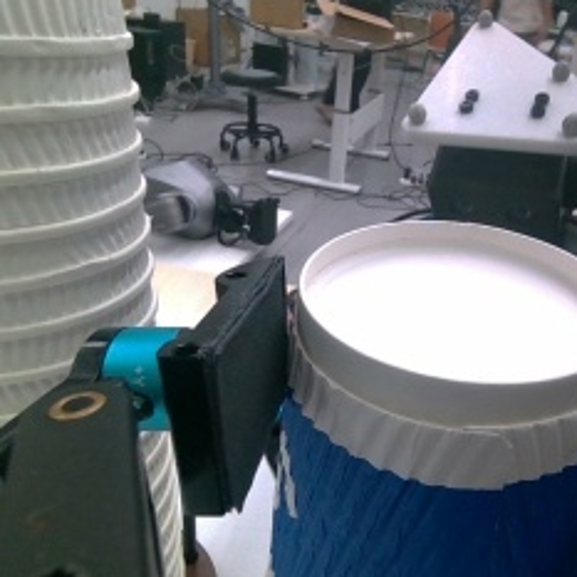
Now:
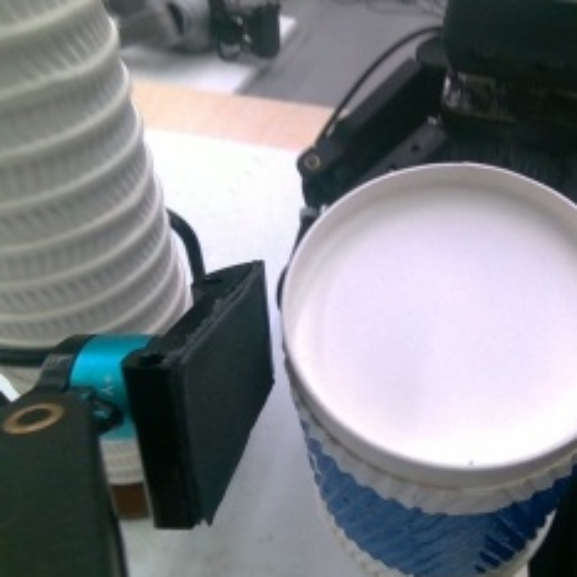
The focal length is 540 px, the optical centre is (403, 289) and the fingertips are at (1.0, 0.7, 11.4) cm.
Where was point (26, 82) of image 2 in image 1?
[66, 263]
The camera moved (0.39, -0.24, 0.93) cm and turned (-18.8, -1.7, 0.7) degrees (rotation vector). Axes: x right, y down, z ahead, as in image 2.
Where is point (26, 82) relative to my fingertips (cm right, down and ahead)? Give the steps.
Same point in image 1: (66, 263)
Lens distortion: small
Without the rotation = (66, 263) rotated by (18.8, 1.7, -0.7) degrees = (63, 82)
Shift in x = 63 - 26 = 37 px
Pixels from centre = 63 - 403 = -340 px
Depth = (focal length * move right - pixels from centre * move ahead) / shift = (540 * 0.39 - (-340) * 0.93) / 37 = (210.6 - (-316.2)) / 37 = 526.8 / 37 = 14.2 cm
Right of the camera ~ -10.1 cm
Down from the camera ~ -5.5 cm
Offset = (right, down, depth) - fingertips = (-10.1, -5.5, 14.2) - (1.0, 0.7, 11.4) = (-11.1, -6.2, 2.8) cm
If I closed now, would that point be between the fingertips? no
